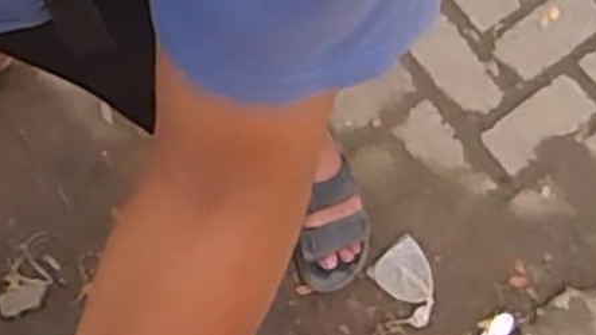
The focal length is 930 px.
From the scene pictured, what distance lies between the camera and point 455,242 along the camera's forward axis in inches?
58.60

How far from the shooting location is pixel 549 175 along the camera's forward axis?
1.503 m

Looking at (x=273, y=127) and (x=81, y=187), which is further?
(x=81, y=187)

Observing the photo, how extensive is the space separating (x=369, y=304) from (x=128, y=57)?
0.779 meters

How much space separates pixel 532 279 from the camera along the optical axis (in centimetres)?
148.9

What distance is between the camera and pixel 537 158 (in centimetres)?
152.5

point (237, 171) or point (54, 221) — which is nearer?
point (237, 171)

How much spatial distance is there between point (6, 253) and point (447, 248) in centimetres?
69.6

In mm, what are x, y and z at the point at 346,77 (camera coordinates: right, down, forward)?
(19, -35, 360)

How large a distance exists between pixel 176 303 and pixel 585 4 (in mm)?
1280

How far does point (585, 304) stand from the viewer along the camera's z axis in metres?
1.458

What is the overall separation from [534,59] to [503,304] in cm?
40.6

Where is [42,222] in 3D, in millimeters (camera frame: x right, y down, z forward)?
(-406, 88, 1467)

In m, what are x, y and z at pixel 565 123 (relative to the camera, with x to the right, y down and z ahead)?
(0.434, -0.072, 1.536)

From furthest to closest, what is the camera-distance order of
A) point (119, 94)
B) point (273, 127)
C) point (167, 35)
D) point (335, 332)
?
point (335, 332) → point (119, 94) → point (273, 127) → point (167, 35)

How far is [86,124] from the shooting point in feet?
4.900

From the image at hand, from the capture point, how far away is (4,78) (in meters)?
1.524

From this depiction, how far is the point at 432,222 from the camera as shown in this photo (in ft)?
4.876

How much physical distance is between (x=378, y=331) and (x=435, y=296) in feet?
0.346

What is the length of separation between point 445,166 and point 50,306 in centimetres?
66.3

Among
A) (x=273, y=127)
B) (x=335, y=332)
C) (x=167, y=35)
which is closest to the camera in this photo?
(x=167, y=35)

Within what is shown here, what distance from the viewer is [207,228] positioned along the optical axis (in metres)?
0.426

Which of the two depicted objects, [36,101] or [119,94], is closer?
[119,94]
